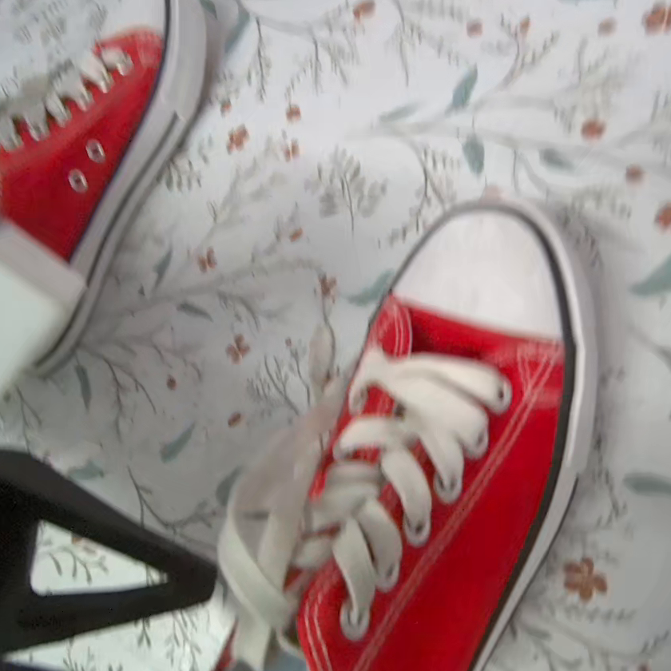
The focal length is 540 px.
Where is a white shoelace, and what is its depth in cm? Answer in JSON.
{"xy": [445, 391], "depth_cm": 16.6}
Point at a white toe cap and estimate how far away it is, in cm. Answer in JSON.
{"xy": [477, 274], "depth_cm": 18.7}
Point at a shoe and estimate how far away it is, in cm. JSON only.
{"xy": [82, 137], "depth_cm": 29.9}
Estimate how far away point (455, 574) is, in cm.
16.2
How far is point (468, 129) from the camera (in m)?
0.267
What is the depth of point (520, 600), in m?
0.190
